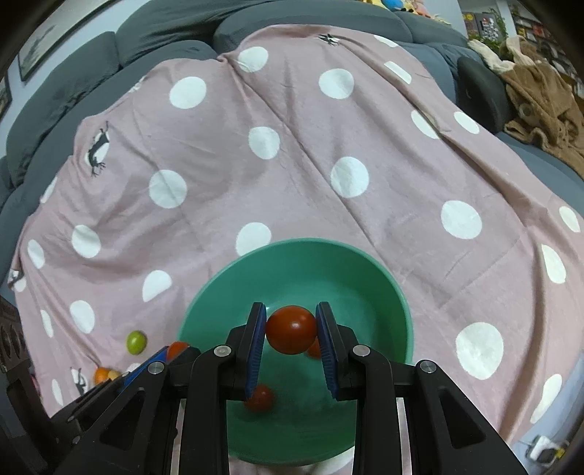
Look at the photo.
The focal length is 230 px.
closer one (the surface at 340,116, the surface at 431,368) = The surface at 431,368
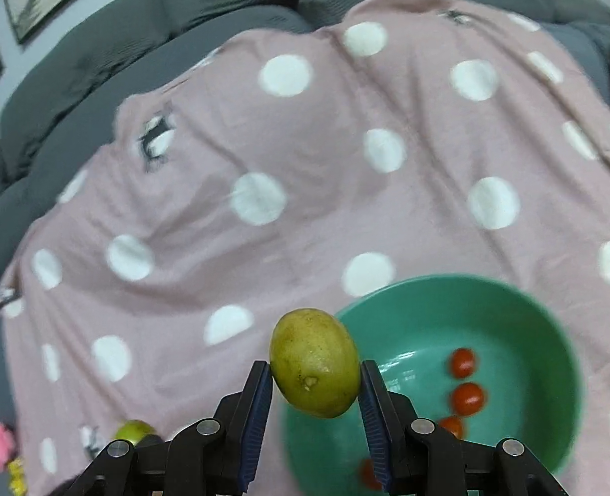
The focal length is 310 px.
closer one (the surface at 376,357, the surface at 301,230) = The surface at 376,357
